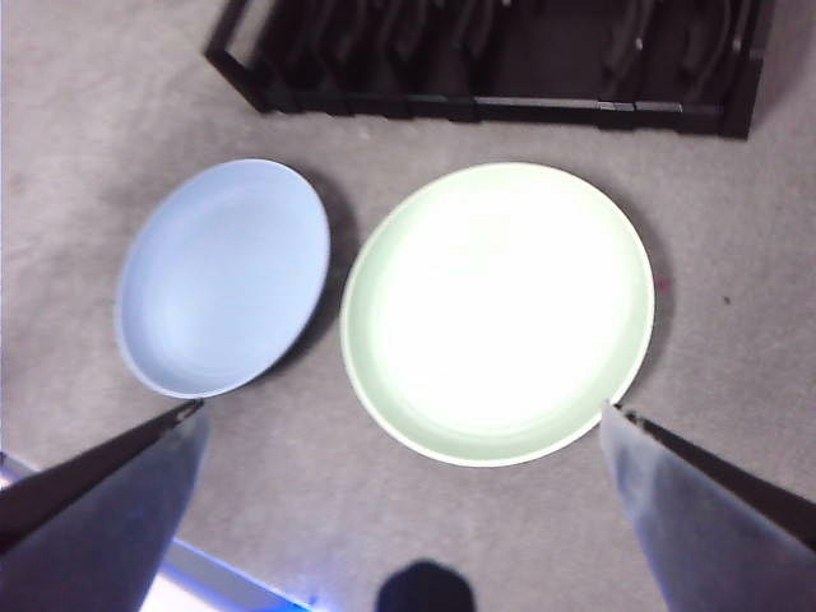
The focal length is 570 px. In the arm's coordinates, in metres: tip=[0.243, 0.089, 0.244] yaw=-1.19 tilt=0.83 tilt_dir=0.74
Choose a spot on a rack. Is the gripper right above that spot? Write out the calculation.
Rack: at (619, 64)
Spot straight below the gripper: (554, 492)
Gap right in the picture ≈ 0.069 m
Gap up in the picture ≈ 0.272 m
Picture right, in the arm's axes = (cos(yaw), sin(yaw)) = (cos(-1.19), sin(-1.19)) = (0.372, -0.928)
Picture up, in the arm's axes = (-sin(yaw), cos(yaw)) = (0.928, 0.372)
Move = gap right × picture right + gap up × picture up = 0.069 × (0.372, -0.928) + 0.272 × (0.928, 0.372) = (0.278, 0.037) m
Goal = tip + move = (0.243, 0.089) + (0.278, 0.037) = (0.521, 0.126) m
Distance to move = √(0.278² + 0.037²) = 0.280 m
Lined up (within 0.02 m)? 0.280 ≥ 0.02, so no
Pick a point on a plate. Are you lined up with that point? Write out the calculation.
Plate: at (497, 315)
Spot straight below the gripper: (554, 492)
Gap right in the picture ≈ -0.027 m
Gap up in the picture ≈ 0.112 m
Picture right, in the arm's axes = (cos(yaw), sin(yaw)) = (cos(-1.19), sin(-1.19)) = (0.372, -0.928)
Picture up, in the arm's axes = (-sin(yaw), cos(yaw)) = (0.928, 0.372)
Move = gap right × picture right + gap up × picture up = -0.027 × (0.372, -0.928) + 0.112 × (0.928, 0.372) = (0.094, 0.067) m
Goal = tip + move = (0.243, 0.089) + (0.094, 0.067) = (0.337, 0.156) m
Distance to move = √(0.094² + 0.067²) = 0.115 m
Lined up (within 0.02 m)? 0.115 ≥ 0.02, so no
